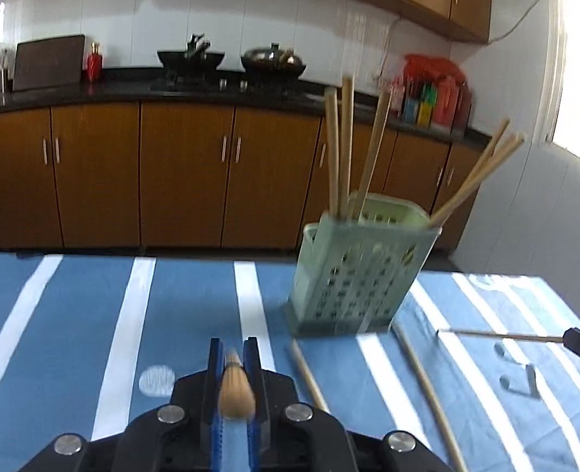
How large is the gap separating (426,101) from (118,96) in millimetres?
1788

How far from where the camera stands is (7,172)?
1061 millimetres

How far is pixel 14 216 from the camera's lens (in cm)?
116.3

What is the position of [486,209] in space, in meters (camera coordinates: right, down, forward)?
(1.261, -0.195, 1.857)

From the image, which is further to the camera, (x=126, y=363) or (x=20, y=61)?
(x=20, y=61)

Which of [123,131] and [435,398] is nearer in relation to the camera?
[435,398]

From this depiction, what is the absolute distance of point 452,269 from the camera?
79.89 inches

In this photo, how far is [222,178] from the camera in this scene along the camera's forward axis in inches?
56.23

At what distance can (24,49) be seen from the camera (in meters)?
1.189

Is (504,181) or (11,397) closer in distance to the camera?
(11,397)

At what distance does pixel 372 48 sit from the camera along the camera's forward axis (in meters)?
1.877

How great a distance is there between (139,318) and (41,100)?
1.265 metres

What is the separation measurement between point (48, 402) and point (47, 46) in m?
1.927

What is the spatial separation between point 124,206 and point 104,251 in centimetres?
27.8

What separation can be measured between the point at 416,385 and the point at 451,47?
2540mm

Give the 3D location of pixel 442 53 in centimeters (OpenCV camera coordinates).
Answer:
(116.6, -133.8, 201.0)

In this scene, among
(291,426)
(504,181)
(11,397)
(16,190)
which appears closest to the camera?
(291,426)

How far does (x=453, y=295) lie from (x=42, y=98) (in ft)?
5.020

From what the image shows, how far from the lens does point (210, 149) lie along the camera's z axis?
1351 mm

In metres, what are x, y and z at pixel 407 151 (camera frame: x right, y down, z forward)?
(0.620, -0.442, 1.632)

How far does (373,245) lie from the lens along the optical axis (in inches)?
12.28

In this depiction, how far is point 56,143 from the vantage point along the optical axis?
1102 mm

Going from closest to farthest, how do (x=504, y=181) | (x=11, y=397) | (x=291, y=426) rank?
(x=291, y=426) → (x=11, y=397) → (x=504, y=181)
